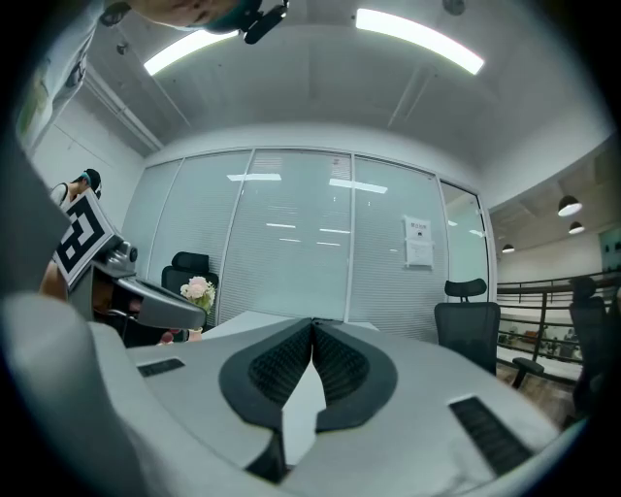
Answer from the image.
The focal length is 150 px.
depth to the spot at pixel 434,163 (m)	1.4
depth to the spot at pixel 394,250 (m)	1.2
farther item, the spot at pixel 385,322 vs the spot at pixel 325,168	spot at pixel 325,168
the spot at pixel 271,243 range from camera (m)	1.2
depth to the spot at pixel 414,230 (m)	1.3
